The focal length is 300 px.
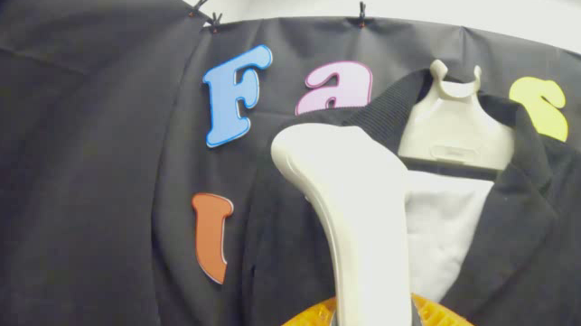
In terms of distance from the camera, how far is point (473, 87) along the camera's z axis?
26.4 centimetres

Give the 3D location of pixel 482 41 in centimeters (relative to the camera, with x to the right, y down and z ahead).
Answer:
(54.2, -45.5, 69.7)

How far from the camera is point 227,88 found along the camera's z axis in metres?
0.908

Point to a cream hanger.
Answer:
(454, 126)

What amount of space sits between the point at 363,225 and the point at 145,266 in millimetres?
892

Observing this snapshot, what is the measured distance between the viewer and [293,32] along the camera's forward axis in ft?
3.024

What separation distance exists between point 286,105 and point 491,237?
0.710 meters

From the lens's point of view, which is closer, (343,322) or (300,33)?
(343,322)

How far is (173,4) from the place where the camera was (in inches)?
34.15

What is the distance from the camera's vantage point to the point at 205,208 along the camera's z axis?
32.24 inches

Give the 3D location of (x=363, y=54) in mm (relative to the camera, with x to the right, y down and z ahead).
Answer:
(197, -378, 821)

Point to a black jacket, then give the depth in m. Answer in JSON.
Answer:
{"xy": [536, 239], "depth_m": 0.176}

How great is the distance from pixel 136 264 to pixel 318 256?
76.6cm

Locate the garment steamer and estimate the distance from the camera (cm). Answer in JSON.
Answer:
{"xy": [359, 247], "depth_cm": 11.2}

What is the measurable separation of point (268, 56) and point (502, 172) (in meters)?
0.825

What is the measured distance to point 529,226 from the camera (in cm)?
18.1

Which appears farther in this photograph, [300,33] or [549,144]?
[300,33]

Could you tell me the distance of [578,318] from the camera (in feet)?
0.466

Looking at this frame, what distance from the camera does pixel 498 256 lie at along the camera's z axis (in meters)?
0.182

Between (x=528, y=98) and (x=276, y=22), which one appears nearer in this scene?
(x=528, y=98)
